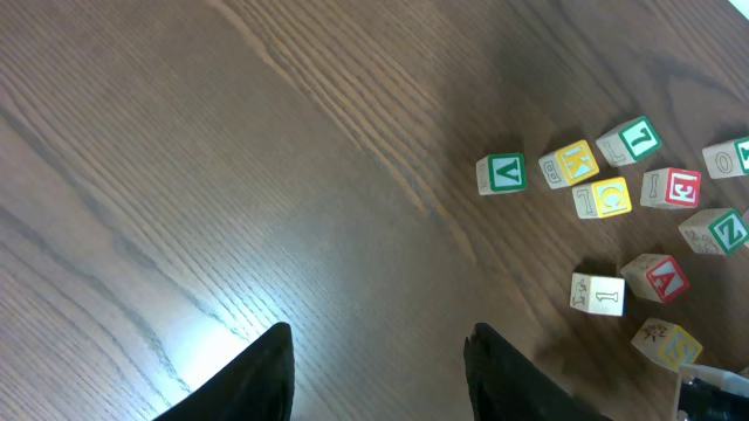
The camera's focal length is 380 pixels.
The side-to-side move that centers the gripper on the yellow block at (576,159) is 6.5 inches to the right.
The yellow block at (576,159) sits 12.3 inches from the camera.
Measured from the fingertips, the cube at (500,168) is 9.6 inches away.
